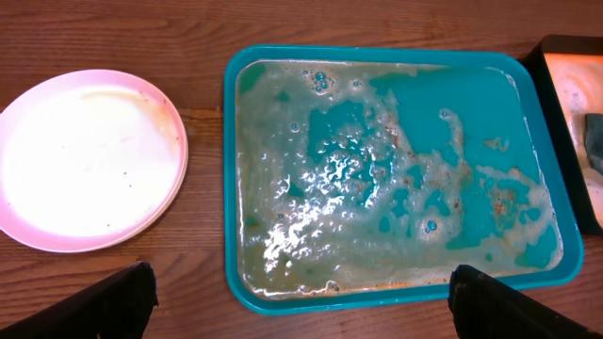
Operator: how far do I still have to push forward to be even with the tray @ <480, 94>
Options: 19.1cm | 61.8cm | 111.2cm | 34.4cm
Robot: 34.4cm
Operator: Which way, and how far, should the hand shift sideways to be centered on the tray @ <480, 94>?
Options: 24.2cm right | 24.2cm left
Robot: 24.2cm right
